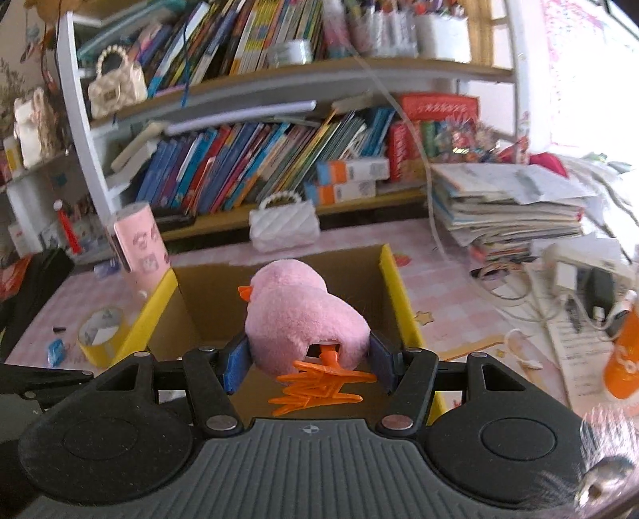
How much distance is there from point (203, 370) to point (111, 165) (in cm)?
66.7

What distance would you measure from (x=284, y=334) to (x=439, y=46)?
1.895ft

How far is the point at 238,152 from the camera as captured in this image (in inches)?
23.14

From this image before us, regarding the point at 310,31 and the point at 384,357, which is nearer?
the point at 384,357

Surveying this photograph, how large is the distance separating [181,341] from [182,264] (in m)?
0.282

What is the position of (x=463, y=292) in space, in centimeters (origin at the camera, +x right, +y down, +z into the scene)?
(22.1, 3.8, 38.2)

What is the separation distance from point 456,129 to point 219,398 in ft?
2.217

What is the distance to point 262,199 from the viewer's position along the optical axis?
646 mm

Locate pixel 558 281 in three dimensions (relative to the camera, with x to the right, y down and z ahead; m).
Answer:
(0.342, 0.022, 0.300)

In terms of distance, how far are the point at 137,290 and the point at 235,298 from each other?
0.674 feet

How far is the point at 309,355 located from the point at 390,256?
0.178 meters

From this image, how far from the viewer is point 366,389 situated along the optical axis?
0.252 m

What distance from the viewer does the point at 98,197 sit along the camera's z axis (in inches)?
20.33

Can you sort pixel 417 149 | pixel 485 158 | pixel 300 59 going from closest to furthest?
1. pixel 300 59
2. pixel 485 158
3. pixel 417 149

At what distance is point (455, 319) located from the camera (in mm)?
343

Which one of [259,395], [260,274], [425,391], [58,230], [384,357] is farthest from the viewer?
[58,230]

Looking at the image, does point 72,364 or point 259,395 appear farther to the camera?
point 72,364

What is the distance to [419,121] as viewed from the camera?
23.40 inches

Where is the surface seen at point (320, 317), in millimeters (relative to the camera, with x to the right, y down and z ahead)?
(5, 20, 115)

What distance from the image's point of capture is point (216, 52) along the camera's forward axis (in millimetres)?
475

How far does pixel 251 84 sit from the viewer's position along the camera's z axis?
1.766ft

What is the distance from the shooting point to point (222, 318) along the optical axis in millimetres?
345

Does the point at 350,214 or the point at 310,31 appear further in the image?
the point at 350,214
